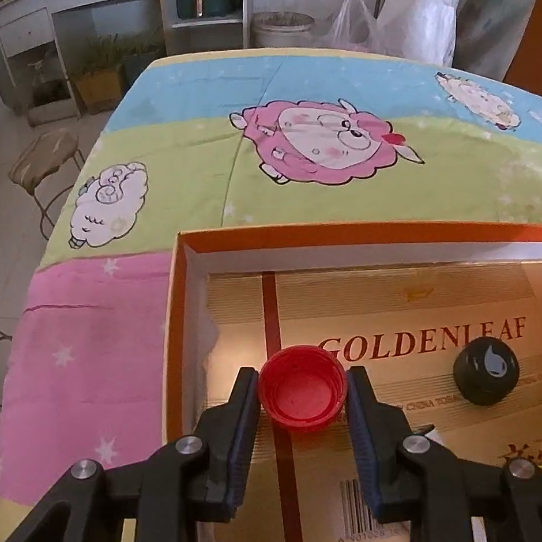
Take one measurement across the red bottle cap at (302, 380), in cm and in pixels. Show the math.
Physical size ≈ 2.9 cm
Edge pixels: (300, 431), (305, 345)
Size in pixels = √((305 - 300)² + (431 - 345)²) = 86 px
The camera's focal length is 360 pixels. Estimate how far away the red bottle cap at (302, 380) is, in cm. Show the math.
Distance from the camera = focal length · physical size / size in pixels = 360 · 2.9 / 86 = 12.1 cm
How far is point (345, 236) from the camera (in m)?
0.151
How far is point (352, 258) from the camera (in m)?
0.164
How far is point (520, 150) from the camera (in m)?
0.257
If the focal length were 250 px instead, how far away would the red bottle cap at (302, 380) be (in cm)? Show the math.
Distance from the camera = focal length · physical size / size in pixels = 250 · 2.9 / 86 = 8.4 cm
